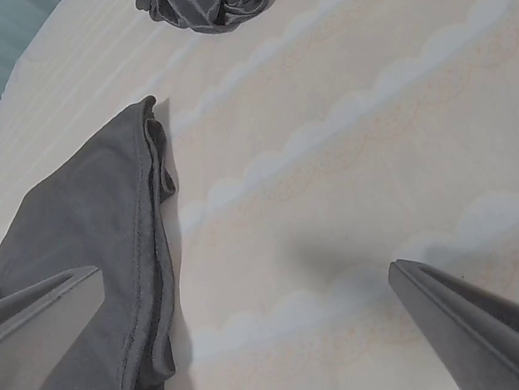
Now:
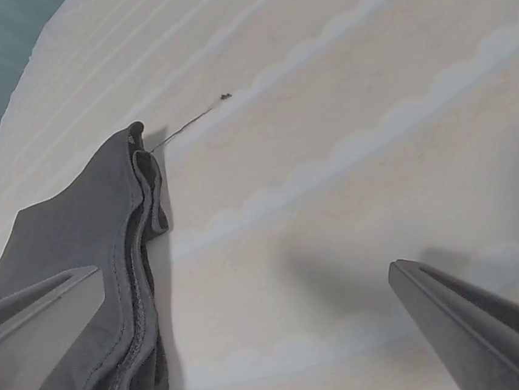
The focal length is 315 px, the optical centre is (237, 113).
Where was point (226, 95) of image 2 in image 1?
hidden
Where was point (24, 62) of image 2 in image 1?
[4, 86]
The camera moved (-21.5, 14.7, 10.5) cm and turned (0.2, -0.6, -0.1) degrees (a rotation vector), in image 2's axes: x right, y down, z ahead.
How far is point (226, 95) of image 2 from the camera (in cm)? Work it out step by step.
In image 1: hidden, so can't triangulate
Estimated depth ≈ 22.4 cm
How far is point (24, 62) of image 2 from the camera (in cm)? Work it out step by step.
In image 1: (4, 86)
Lens distortion: too large to triangulate
Estimated depth ≈ 180.8 cm
